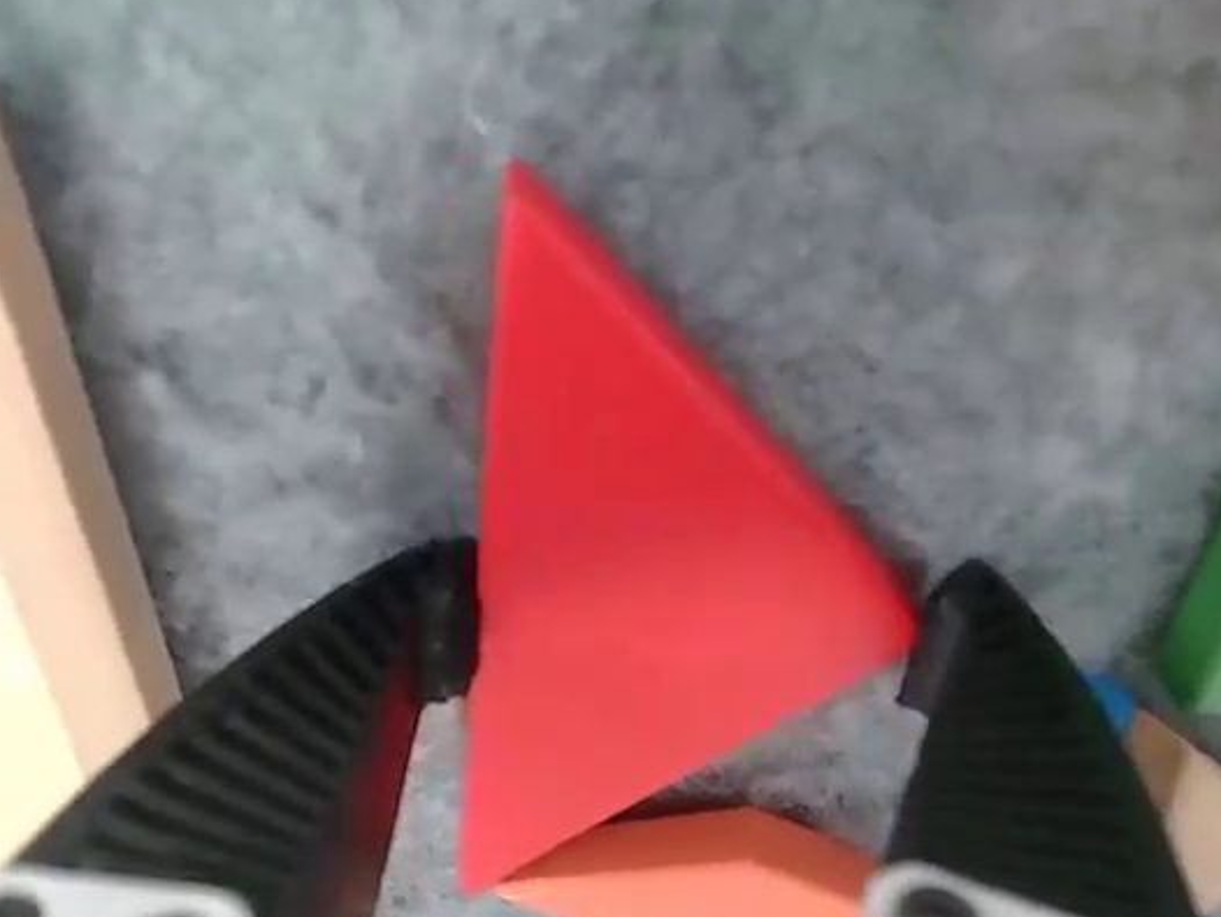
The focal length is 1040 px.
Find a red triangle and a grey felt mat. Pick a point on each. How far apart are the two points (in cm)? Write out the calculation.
Red triangle: at (648, 535), depth ≈ 10.9 cm
Grey felt mat: at (240, 140), depth ≈ 9.3 cm
Offset in the image plane ≈ 5.3 cm
Depth offset = 10.9 − 9.3 = 1.6 cm
Total distance = √(offset in the image plane² + depth offset²) = √(5.3² + 1.6²) = 5.5 cm
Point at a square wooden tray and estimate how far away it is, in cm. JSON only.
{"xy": [33, 419], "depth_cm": 9.6}
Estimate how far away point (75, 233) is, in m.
0.10
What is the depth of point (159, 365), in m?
0.11
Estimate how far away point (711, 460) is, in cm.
10.4
